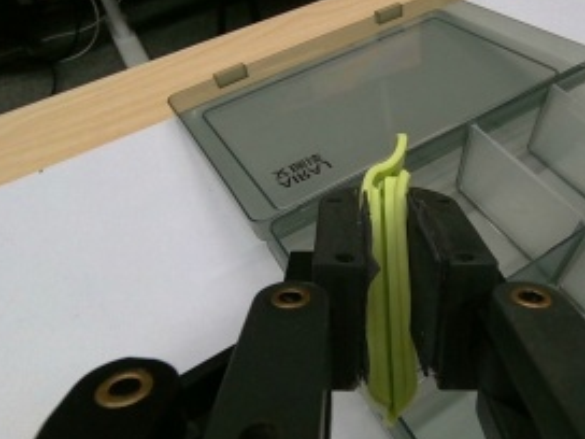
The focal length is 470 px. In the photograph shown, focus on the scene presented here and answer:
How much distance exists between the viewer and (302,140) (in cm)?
24.3

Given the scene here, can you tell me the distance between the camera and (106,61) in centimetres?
157.9

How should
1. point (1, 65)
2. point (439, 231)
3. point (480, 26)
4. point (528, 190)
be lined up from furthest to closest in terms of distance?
point (1, 65) > point (480, 26) > point (528, 190) > point (439, 231)

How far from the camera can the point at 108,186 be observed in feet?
0.84

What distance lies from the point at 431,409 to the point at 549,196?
0.09 meters

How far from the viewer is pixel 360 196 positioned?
0.10m

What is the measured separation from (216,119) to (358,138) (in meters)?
0.08

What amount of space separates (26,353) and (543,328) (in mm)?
202

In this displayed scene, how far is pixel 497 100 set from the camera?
246 millimetres

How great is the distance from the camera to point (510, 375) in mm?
65

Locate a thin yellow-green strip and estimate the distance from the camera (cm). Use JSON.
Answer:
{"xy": [388, 282], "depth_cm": 9.4}

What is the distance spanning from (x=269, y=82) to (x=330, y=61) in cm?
4.2

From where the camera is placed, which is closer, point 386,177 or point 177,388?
point 177,388

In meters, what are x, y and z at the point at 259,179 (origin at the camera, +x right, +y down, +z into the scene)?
(-0.015, -0.018, 0.223)

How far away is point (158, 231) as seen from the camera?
0.23 meters

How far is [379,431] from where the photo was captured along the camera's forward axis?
161mm

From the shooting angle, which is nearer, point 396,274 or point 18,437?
point 396,274

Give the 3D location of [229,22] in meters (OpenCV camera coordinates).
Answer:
(-0.207, -0.664, 1.625)
